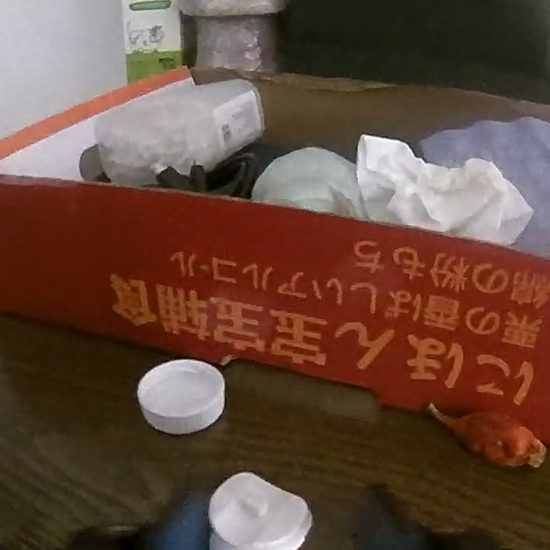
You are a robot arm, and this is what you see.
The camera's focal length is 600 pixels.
Before I do anything, I need to know how wide the similar small white puck @ <180, 394> is.
[A] 1.6 cm
[B] 3.1 cm
[C] 5.9 cm
[D] 11.4 cm
[B]
what is distance of the small orange dried scrap to the camera
[A] 18.9 cm
[B] 11.8 cm
[A]
Is the box @ <417, 318> nearer the camera than the white paper @ <471, 201>, or is it the reverse?
[A] the box
[B] the white paper
[A]
